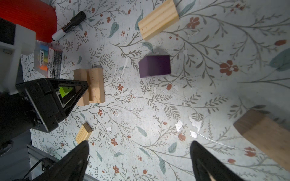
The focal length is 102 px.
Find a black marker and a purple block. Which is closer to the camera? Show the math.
Black marker: pixel (69, 25), depth ~ 26.0 cm
Purple block: pixel (154, 65), depth ~ 15.8 cm
Comparison: 15.8 < 26.0
Answer: purple block
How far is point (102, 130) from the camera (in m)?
0.26
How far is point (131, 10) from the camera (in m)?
0.19
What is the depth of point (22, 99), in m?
0.13
